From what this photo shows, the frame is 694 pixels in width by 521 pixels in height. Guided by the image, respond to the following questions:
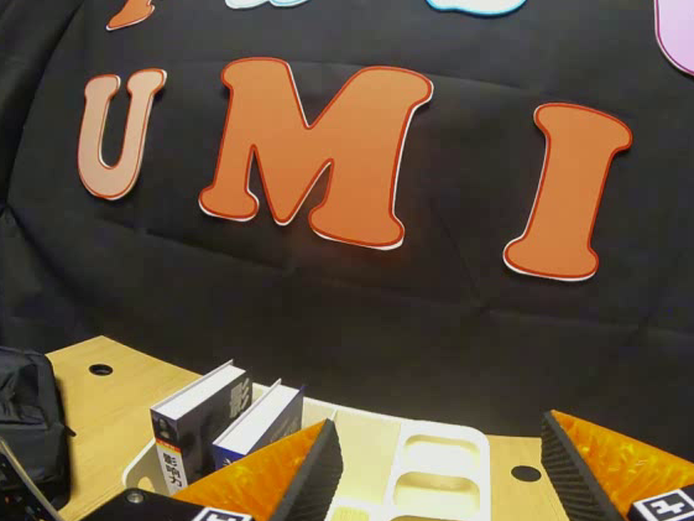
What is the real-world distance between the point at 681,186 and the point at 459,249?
1.263 ft

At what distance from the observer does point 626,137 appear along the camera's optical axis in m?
0.456

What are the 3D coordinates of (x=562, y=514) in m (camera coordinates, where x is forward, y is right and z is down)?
(0.398, 0.282, 0.425)

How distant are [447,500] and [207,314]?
1.860ft

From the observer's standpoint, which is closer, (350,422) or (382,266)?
(350,422)

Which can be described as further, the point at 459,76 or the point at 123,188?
the point at 123,188

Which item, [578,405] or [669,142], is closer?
[669,142]

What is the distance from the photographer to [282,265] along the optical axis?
65.3 centimetres

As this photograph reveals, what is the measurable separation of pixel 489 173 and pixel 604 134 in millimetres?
193

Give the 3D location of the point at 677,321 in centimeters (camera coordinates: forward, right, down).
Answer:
(48.9, 54.4, 12.5)

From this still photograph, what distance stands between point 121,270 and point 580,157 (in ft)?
2.946

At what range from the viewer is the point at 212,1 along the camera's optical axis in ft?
1.963

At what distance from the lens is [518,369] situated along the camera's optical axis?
588mm

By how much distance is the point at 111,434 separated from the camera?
0.503m

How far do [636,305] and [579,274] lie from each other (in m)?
0.125

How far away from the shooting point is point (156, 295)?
75.3 centimetres

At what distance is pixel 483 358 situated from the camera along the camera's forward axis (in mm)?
599

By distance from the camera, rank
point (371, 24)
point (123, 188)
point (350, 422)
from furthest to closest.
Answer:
1. point (123, 188)
2. point (371, 24)
3. point (350, 422)

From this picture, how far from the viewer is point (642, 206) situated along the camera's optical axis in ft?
1.554

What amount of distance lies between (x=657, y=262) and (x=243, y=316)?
2.343 feet

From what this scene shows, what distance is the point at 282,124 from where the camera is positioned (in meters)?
0.591

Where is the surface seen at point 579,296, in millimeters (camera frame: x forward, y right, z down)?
(533, 353, 66)

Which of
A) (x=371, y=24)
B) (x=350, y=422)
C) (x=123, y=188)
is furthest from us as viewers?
(x=123, y=188)
